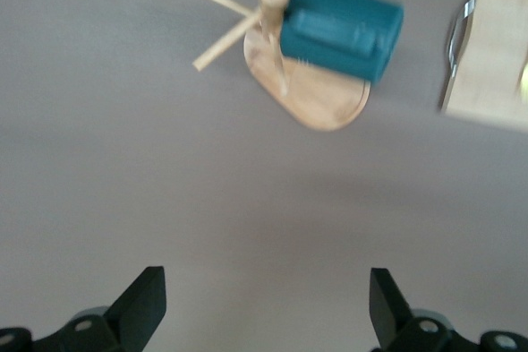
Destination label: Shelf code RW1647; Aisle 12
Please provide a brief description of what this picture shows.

The picture shows a grey surface viewed from above, with a teal cup at a wooden stand, part of a light wooden item with a metal handle at the right, and two black gripper fingers at the bottom.

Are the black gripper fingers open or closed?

The gripper fingers are open.

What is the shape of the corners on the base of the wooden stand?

Rounded

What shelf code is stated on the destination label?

RW1647

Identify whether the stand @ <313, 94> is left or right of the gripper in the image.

Right.

